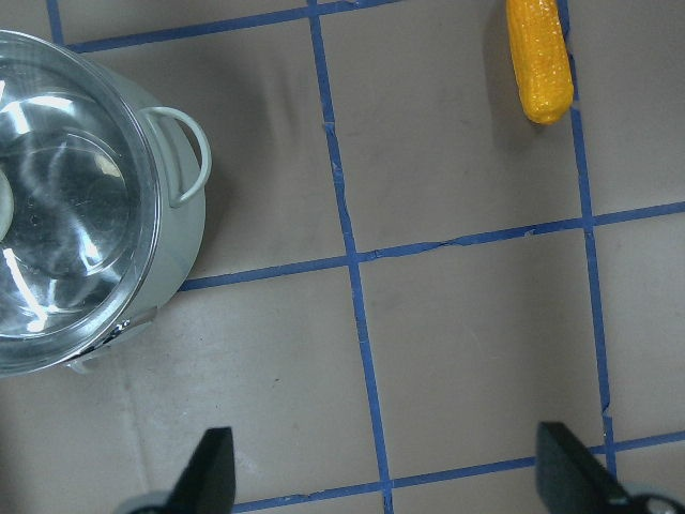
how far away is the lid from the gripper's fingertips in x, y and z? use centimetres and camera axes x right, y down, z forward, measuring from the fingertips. (-24.9, -11.9, 27.7)
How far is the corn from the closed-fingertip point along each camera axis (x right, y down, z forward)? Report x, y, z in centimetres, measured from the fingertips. (15.5, -25.0, 27.6)
